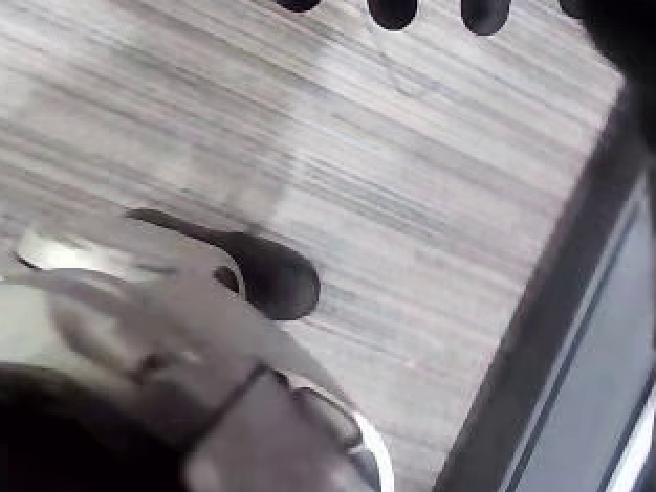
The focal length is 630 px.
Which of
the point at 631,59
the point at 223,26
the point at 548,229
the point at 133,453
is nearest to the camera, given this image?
the point at 631,59

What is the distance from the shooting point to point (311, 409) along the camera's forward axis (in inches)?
9.67

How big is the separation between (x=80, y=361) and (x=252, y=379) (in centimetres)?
5.1

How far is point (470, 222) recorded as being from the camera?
2.075 ft

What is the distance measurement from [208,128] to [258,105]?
4.8 centimetres

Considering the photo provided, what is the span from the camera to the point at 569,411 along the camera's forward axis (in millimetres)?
584

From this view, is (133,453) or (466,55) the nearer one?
(133,453)

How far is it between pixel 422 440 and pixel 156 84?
0.427 metres

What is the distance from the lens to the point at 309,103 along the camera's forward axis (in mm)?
598

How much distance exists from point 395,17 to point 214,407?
128 mm

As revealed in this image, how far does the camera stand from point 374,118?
23.82 inches

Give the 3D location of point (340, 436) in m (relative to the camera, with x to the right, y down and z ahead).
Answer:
(0.006, 0.072, 0.257)

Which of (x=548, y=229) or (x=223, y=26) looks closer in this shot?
(x=223, y=26)

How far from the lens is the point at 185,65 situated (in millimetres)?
583

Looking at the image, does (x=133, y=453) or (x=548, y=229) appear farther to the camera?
(x=548, y=229)

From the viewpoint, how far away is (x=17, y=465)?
0.593 ft

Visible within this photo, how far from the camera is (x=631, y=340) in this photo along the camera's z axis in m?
0.551

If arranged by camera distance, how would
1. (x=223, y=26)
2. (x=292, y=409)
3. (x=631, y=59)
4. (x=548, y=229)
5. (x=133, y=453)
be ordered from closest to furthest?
(x=631, y=59) < (x=133, y=453) < (x=292, y=409) < (x=223, y=26) < (x=548, y=229)

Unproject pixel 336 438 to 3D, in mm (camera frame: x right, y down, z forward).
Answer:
(5, 70, 250)

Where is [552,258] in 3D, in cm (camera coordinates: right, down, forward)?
(23.5, 1.5, 64.7)

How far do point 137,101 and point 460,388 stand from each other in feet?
1.352

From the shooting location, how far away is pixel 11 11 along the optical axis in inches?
22.20

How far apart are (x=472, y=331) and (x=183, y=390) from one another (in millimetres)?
487
